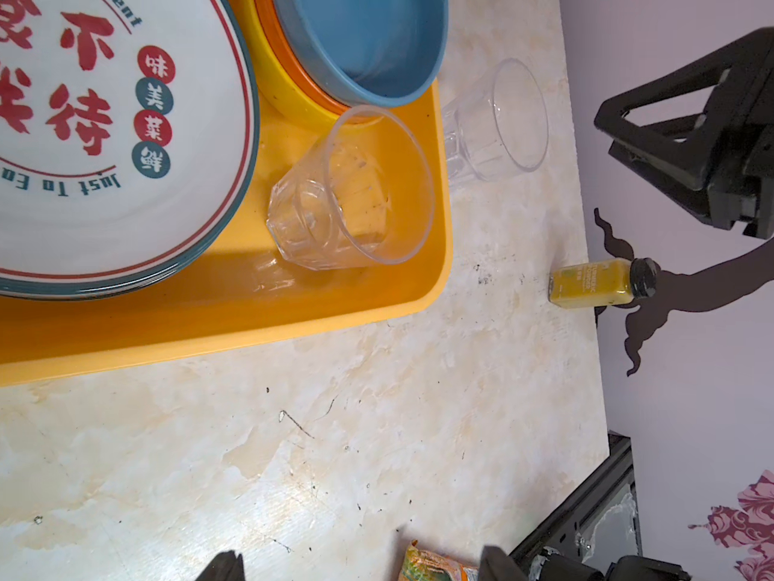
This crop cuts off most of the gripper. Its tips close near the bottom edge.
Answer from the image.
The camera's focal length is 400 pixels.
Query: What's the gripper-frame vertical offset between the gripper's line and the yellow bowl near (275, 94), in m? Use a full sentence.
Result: The up/down move of the end effector in its own frame that lines it up with the yellow bowl near (275, 94) is 0.11 m up.
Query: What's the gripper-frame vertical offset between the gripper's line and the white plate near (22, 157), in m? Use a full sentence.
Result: The up/down move of the end effector in its own frame that lines it up with the white plate near (22, 157) is 0.08 m up.
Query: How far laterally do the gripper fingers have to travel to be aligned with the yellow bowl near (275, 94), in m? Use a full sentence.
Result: The lateral offset of the yellow bowl near (275, 94) from the gripper fingertips is 0.04 m to the left.
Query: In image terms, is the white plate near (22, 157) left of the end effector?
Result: yep
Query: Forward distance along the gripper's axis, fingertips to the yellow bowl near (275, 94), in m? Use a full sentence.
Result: The axial distance from the jaws to the yellow bowl near (275, 94) is 0.22 m.
